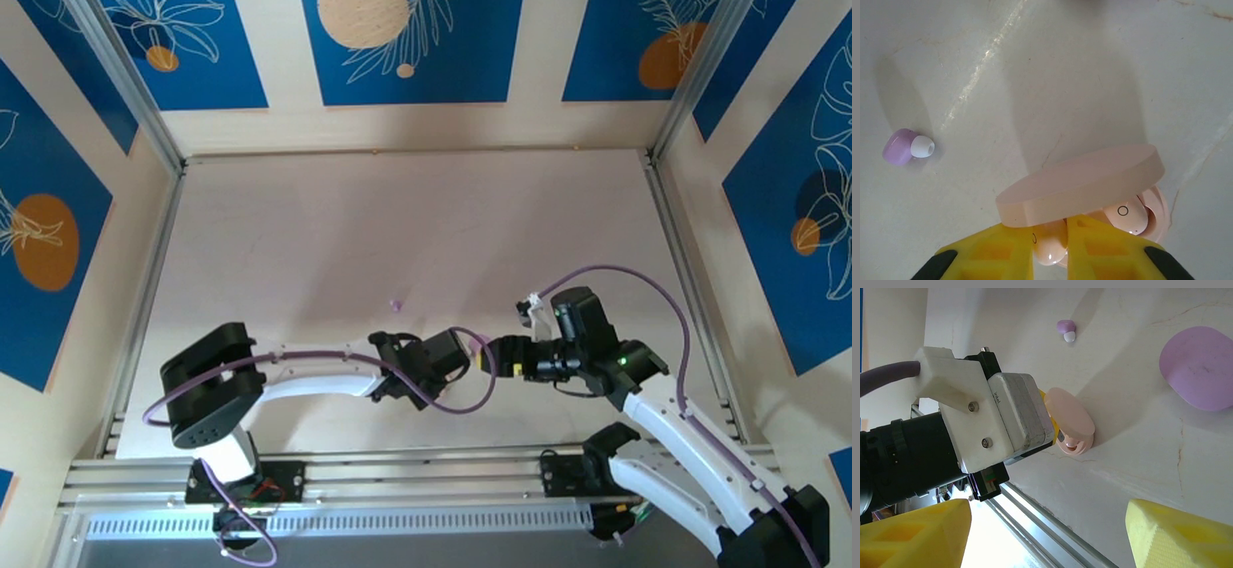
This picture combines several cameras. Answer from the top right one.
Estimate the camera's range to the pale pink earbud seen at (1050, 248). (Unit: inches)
3.3 in
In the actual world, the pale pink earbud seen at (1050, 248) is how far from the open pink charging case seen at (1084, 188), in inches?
1.4 in
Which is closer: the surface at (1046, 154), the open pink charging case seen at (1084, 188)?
the open pink charging case seen at (1084, 188)
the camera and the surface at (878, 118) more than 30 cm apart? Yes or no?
no
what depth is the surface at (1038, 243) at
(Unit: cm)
8.3 cm
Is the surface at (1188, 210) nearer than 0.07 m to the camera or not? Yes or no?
no
